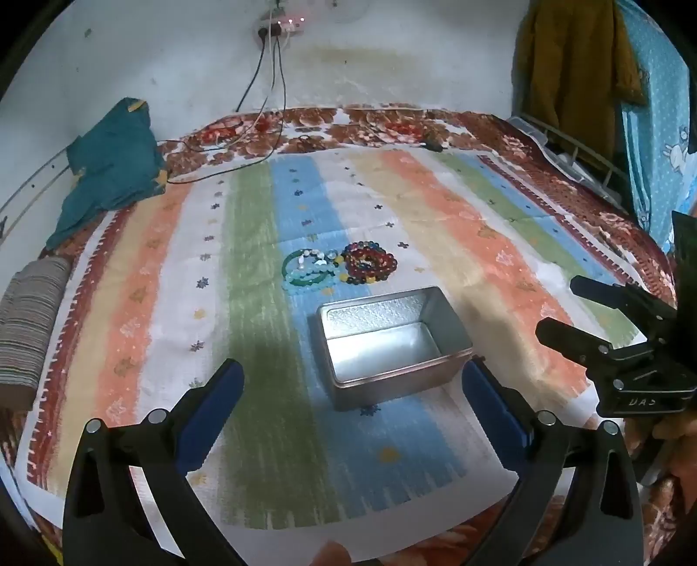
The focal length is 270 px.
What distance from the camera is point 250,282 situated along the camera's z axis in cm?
37.2

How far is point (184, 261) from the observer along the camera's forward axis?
0.392m

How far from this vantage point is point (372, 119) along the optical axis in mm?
857

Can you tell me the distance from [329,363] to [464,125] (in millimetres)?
1144

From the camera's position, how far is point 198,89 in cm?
66.3

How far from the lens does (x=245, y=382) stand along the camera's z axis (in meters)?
0.266

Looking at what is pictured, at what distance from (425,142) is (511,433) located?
0.965 metres

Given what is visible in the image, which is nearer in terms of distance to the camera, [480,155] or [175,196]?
[175,196]

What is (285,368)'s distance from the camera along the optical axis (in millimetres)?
285

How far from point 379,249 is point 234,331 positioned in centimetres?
25.3

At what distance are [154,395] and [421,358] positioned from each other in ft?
1.070

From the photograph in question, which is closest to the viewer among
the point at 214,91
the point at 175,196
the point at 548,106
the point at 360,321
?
the point at 360,321

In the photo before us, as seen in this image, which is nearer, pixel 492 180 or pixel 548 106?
pixel 492 180

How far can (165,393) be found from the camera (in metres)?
0.239

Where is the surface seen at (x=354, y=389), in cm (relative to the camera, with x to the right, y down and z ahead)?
(0.1, 8.9, 22.1)

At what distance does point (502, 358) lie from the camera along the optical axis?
0.971 feet

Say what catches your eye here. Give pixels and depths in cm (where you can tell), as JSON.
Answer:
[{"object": "floral bedspread", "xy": [392, 122], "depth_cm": 86.3}, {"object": "striped cloth", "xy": [183, 304], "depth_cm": 33.3}, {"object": "open metal tin", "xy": [394, 348], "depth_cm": 30.8}, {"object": "rolled striped fabric", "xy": [26, 322]}]

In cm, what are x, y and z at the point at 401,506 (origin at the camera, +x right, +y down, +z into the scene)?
(4.4, 20.1, 18.2)
